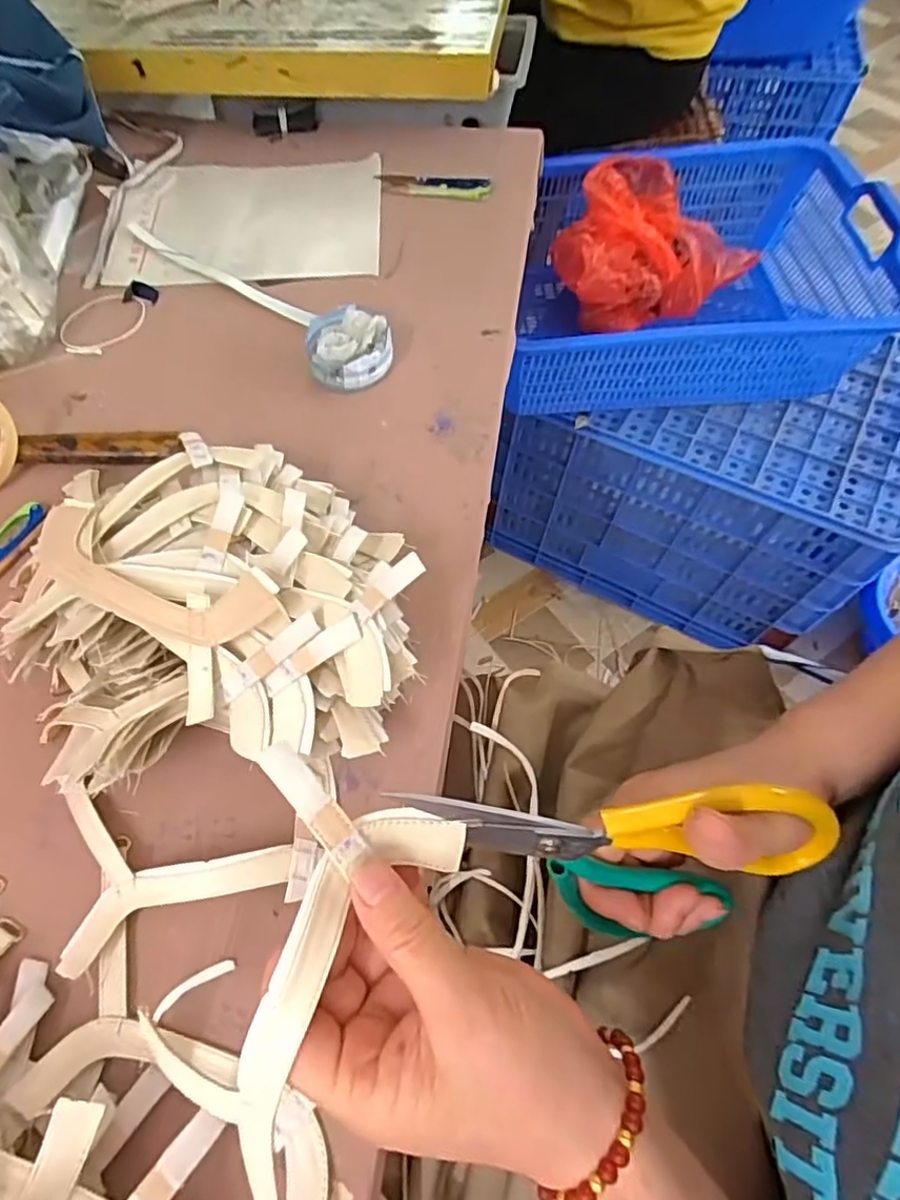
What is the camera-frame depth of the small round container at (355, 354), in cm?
52.5
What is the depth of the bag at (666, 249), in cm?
91.7
